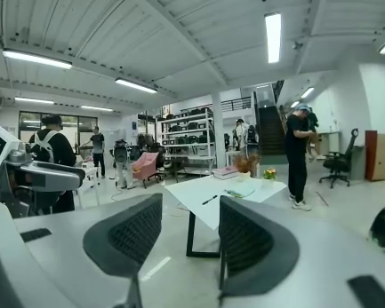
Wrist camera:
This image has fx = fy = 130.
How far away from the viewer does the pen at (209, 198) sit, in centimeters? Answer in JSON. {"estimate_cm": 85.6}
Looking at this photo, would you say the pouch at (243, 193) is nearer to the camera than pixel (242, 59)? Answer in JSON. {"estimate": true}
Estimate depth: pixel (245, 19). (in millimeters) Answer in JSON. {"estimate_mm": 1265}
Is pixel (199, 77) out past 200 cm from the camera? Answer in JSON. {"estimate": true}
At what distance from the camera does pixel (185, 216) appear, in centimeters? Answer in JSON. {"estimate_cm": 188.5}
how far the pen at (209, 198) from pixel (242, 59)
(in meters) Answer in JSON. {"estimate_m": 2.907}
